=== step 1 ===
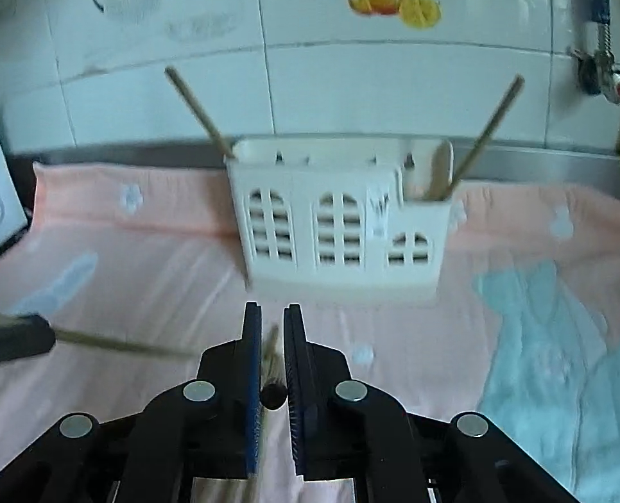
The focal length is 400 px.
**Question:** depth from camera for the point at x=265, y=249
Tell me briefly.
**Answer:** Roughly 36.5cm from the viewpoint.

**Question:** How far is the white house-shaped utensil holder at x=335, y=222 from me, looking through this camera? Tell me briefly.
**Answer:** Roughly 33.0cm from the viewpoint.

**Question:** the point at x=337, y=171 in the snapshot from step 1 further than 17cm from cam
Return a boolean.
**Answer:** True

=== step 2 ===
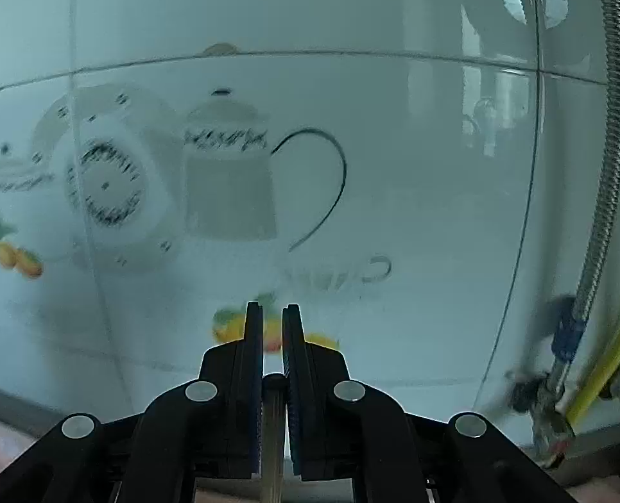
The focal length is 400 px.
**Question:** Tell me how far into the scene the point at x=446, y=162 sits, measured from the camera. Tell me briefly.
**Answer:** Estimated at 24.3cm.

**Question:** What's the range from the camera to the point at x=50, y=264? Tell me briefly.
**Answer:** 29.0cm or so.

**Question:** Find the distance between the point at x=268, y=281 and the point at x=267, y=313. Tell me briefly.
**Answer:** Roughly 2.5cm.

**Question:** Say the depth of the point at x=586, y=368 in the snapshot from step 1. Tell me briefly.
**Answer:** 27.3cm, roughly.

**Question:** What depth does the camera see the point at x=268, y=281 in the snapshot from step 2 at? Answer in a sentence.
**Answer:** The depth is 28.2cm.

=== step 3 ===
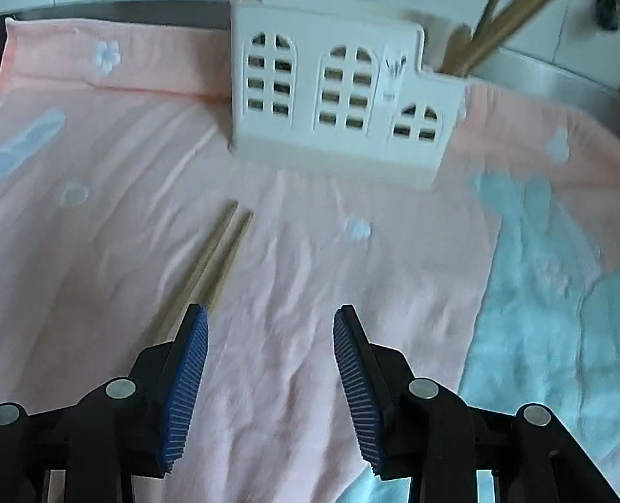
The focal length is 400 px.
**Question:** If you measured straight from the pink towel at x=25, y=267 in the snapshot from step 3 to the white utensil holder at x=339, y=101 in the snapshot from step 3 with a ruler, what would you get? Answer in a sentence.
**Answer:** The distance is about 26.7cm.

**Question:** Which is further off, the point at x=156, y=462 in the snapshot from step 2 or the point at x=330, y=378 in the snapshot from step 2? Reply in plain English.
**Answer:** The point at x=330, y=378 in the snapshot from step 2, I'd say.

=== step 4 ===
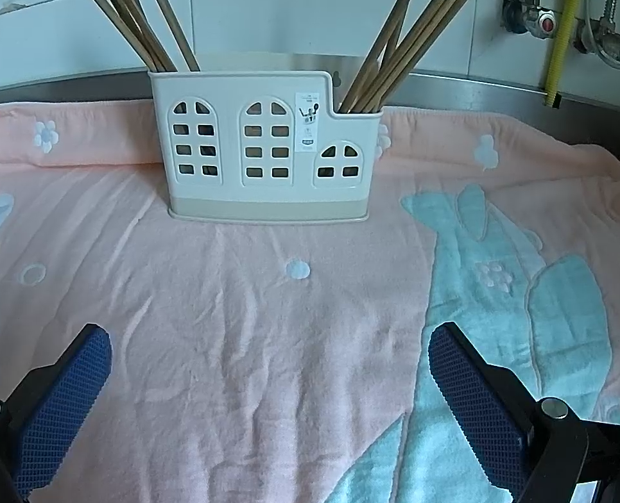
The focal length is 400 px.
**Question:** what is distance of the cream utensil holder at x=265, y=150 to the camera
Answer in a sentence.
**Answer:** It's roughly 31.8cm from the lens.

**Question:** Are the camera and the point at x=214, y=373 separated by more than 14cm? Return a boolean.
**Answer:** True

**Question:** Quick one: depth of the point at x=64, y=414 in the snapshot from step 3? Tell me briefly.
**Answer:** Approximately 6.9cm.

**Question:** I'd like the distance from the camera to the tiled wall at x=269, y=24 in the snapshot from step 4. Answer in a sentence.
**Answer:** The depth is 38.7cm.

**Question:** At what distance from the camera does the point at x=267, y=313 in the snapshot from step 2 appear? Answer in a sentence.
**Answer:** It's 28.9cm away.

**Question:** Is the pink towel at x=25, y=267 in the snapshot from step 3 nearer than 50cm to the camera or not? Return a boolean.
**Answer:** True

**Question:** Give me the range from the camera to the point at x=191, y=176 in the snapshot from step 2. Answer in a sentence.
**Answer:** It's about 25.5cm away.

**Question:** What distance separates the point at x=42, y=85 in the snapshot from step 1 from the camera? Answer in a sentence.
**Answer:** It's 47.3cm away.

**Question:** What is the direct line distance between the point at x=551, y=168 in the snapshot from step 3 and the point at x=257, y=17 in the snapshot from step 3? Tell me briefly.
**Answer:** Somewhere around 36.3cm.

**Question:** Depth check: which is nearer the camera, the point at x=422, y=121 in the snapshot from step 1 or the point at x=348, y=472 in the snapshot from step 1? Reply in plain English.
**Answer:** Going with the point at x=348, y=472 in the snapshot from step 1.

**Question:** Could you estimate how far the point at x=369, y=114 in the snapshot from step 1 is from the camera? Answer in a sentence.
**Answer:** Its depth is about 42.7cm.

